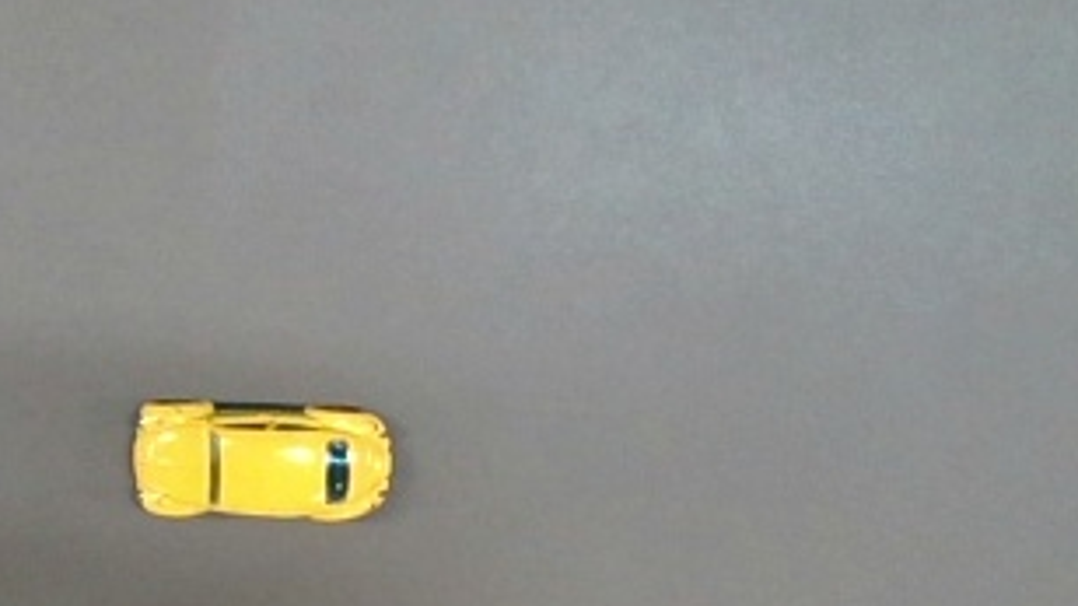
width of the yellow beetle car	0.043 m
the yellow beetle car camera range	0.532 m
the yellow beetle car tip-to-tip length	0.101 m
